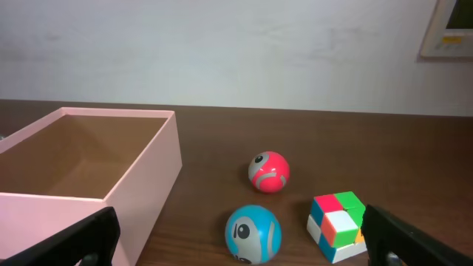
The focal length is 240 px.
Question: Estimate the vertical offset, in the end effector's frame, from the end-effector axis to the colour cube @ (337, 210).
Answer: down: 11.5 centimetres

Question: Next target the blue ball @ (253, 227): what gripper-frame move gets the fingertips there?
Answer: right: 1.8 centimetres; down: 11.1 centimetres; forward: 10.2 centimetres

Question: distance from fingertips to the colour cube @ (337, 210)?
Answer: approximately 20.5 centimetres

